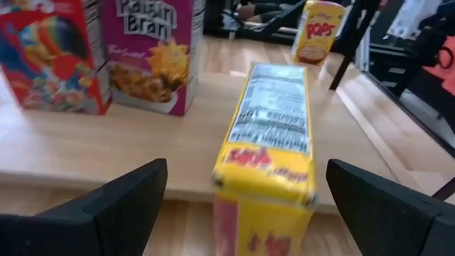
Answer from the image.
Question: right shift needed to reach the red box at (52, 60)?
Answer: No.

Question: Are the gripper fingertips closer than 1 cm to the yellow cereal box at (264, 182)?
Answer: No.

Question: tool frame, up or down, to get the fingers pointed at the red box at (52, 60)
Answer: It's up.

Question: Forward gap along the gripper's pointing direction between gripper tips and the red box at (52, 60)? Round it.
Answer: Still 0.09 m.

